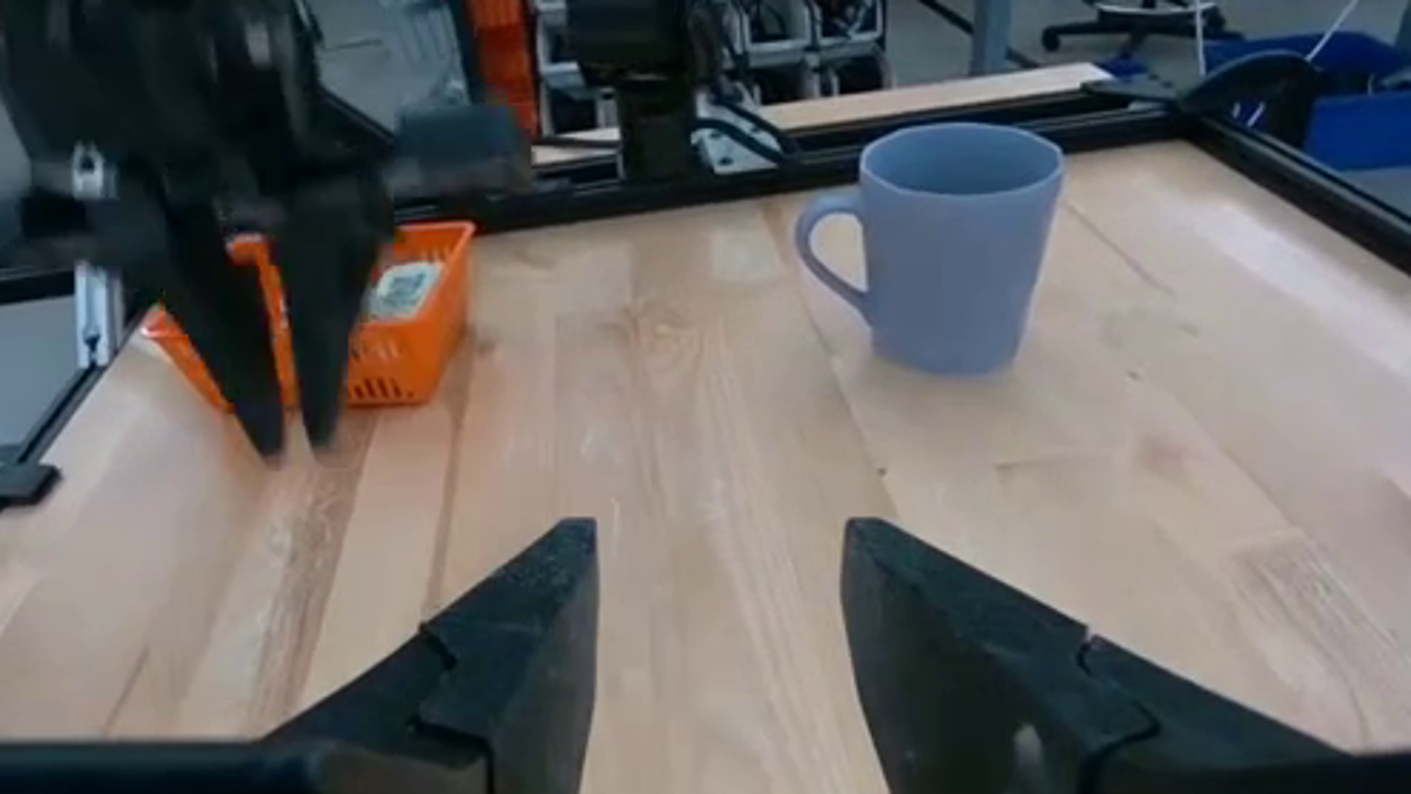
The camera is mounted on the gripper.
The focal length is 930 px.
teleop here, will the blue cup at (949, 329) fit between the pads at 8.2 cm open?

no

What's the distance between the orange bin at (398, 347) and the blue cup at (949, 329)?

26.5 cm

